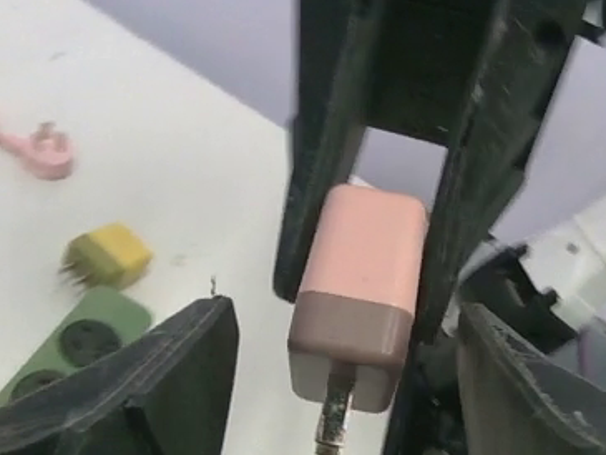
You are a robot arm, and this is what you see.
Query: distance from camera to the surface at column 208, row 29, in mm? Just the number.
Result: 751
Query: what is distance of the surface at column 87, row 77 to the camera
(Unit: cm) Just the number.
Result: 64.4
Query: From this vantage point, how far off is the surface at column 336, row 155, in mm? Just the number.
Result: 166
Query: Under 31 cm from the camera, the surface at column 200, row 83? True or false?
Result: False
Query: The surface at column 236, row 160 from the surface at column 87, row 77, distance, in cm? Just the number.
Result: 16.1
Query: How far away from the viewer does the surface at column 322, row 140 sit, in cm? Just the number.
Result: 16.3
